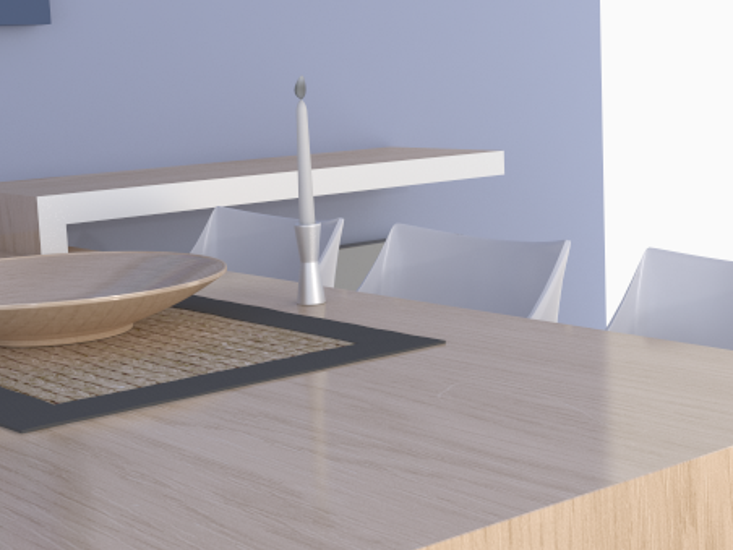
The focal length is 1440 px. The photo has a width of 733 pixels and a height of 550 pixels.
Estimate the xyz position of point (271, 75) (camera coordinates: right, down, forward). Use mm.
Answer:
(-248, -523, 3784)

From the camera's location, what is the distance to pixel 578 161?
4538mm

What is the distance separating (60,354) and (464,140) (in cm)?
248

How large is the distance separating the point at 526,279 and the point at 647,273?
1.00ft

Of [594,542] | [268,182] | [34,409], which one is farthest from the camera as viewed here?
[268,182]

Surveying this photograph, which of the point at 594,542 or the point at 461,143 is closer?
the point at 594,542

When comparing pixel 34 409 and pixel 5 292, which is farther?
pixel 5 292

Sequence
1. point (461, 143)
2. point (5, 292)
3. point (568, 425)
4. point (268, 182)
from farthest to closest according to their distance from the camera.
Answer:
point (461, 143) > point (268, 182) > point (5, 292) > point (568, 425)

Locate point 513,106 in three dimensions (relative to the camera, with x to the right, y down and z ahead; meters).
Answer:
(0.44, -0.51, 4.34)

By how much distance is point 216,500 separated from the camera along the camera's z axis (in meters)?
1.24

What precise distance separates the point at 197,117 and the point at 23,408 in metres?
2.13

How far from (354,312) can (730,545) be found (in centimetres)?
89

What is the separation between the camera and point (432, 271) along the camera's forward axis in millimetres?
2558

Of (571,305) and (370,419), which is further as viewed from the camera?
(571,305)

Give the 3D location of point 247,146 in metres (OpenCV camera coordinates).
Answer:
(-0.31, -0.33, 3.76)

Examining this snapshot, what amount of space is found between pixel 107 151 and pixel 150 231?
0.75ft

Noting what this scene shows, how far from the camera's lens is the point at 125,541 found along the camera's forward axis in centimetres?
114

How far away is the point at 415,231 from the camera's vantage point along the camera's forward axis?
2.58 metres

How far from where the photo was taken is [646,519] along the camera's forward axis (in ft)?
4.11

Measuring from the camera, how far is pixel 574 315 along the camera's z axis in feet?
15.1

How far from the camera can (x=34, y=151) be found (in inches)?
133

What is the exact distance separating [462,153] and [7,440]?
2318mm

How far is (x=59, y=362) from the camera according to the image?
1846mm
